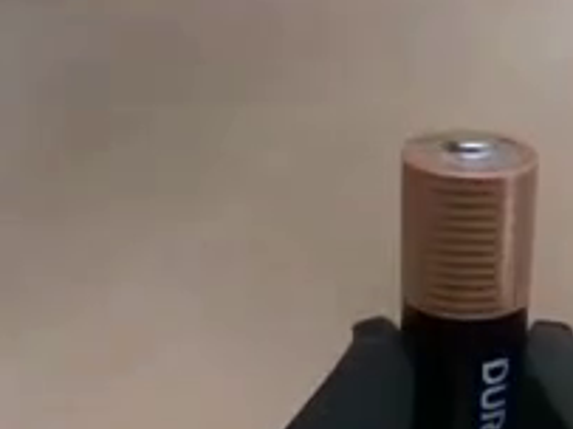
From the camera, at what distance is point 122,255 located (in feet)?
0.419

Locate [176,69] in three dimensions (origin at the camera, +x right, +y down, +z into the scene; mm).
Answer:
(-14, -19, 120)

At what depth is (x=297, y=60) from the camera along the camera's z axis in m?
0.120

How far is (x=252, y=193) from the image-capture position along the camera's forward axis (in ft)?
0.410

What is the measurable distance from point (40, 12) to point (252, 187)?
0.113ft

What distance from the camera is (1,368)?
133mm

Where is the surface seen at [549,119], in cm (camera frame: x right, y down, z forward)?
(3.6, -1.3, 12.2)

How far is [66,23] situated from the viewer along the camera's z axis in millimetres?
118

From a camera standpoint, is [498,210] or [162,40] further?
[162,40]

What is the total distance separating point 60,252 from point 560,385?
0.071 meters

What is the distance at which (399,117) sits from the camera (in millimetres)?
122

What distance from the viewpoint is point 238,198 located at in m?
0.125

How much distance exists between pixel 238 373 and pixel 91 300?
0.023 m

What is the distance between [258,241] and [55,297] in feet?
0.095

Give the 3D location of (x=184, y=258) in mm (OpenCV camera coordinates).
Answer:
(-14, 6, 128)

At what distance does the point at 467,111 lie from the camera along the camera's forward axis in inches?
4.79

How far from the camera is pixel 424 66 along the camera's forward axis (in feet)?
0.394

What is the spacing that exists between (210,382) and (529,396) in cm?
5.8
